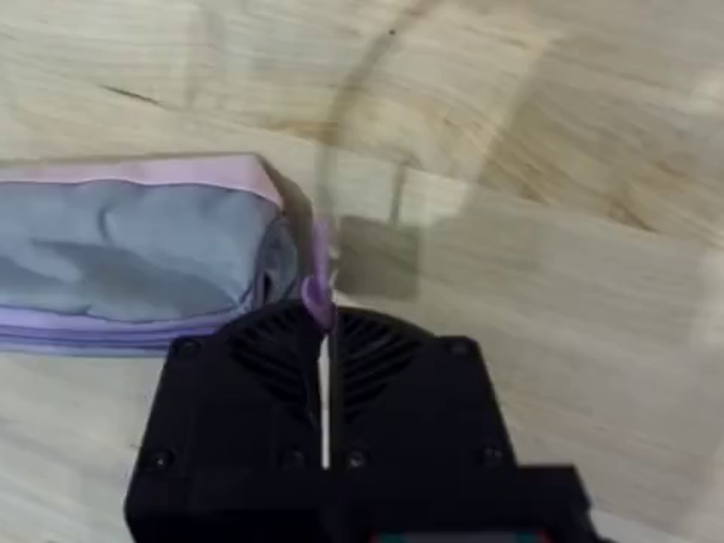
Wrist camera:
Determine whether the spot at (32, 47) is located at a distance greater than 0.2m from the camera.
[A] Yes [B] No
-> A
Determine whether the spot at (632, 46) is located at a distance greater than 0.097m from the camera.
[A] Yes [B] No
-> A
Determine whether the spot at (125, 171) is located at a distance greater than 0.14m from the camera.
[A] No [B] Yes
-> B
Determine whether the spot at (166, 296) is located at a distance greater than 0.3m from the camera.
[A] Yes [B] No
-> B
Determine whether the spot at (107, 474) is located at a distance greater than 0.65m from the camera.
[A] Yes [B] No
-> B
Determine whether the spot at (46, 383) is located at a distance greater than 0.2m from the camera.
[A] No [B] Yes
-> B
